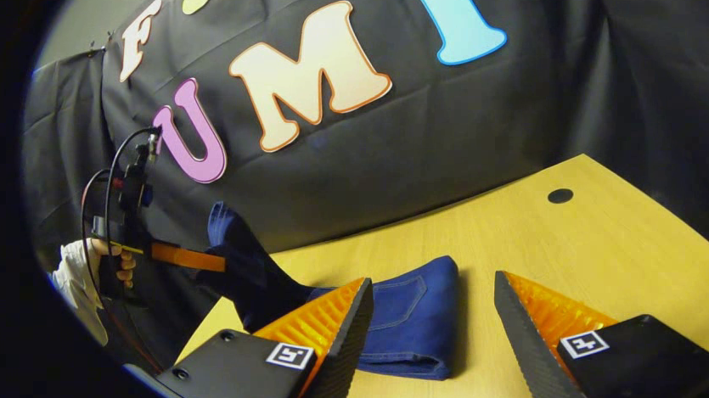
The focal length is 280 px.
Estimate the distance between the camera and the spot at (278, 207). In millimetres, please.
Its depth is about 792 millimetres.
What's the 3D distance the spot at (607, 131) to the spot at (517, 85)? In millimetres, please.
Close to 340 millimetres.
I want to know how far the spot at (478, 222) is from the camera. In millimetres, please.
That's 559 millimetres.
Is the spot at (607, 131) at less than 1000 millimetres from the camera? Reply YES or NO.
YES
